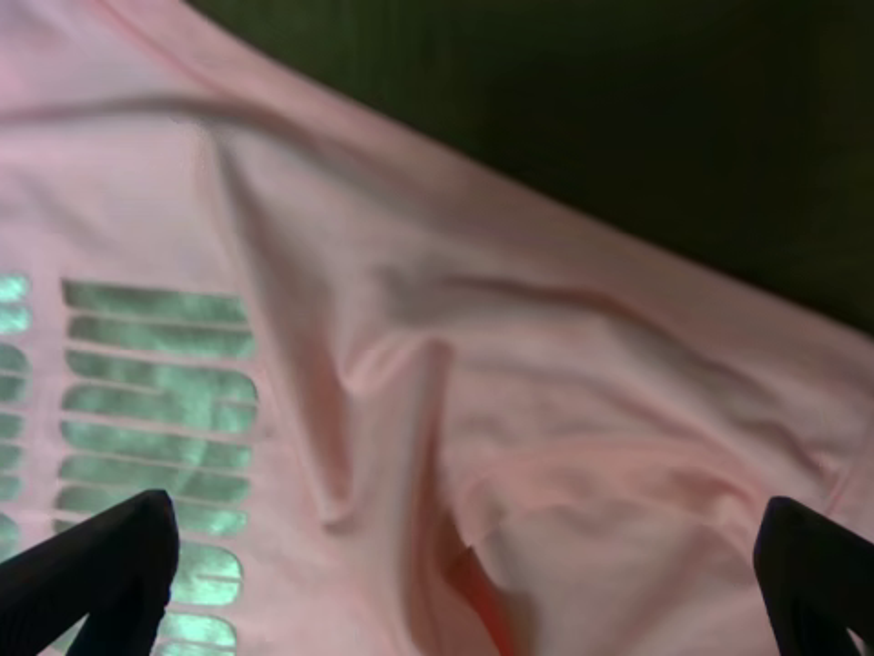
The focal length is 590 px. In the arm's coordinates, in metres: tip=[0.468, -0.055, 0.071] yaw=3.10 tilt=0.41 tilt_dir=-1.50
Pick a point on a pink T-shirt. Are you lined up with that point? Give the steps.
Pink T-shirt: at (472, 418)
Going straight down, the gripper lands at: (479, 439)
Offset right in the picture ≈ -0.002 m
Offset up in the picture ≈ 0.006 m
Picture right, in the arm's axes = (cos(yaw), sin(yaw)) = (cos(3.10), sin(3.10)) = (-0.999, 0.042)
Picture up, in the arm's axes = (-sin(yaw), cos(yaw)) = (-0.042, -0.999)
Move = offset right × picture right + offset up × picture up = -0.002 × (-0.999, 0.042) + 0.006 × (-0.042, -0.999) = (0.002, -0.006) m
New position = tip + move = (0.468, -0.055) + (0.002, -0.006) = (0.470, -0.061) m
Length of the move = √(0.002² + (-0.006)²) = 0.006 m
Lined up (within 0.02 m)? 0.006 < 0.02, so yes
